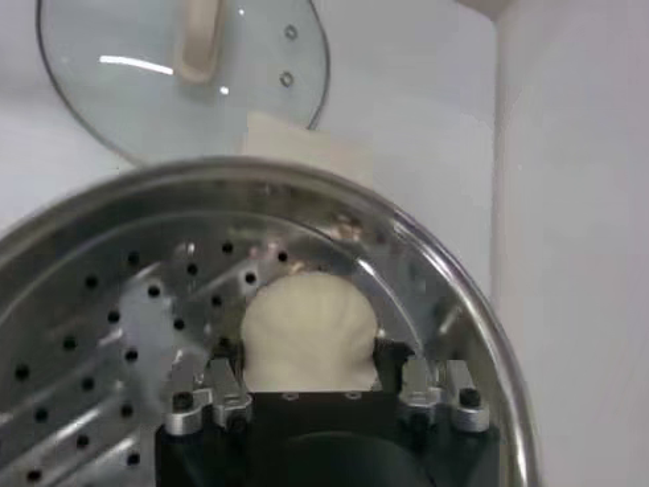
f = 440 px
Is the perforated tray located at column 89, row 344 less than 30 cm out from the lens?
yes
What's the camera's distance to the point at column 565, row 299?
I'd estimate 44.9 cm.
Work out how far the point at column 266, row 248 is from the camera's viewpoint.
Around 26.6 cm.
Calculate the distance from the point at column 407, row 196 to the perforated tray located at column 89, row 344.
I get 36.6 cm.
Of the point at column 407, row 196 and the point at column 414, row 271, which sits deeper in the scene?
The point at column 407, row 196, it's more distant.
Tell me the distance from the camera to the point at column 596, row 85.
The camera is 46.7 cm from the point at column 596, row 85.
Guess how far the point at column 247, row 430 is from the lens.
It's about 14.2 cm away.
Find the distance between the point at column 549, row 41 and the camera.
53.6 cm.
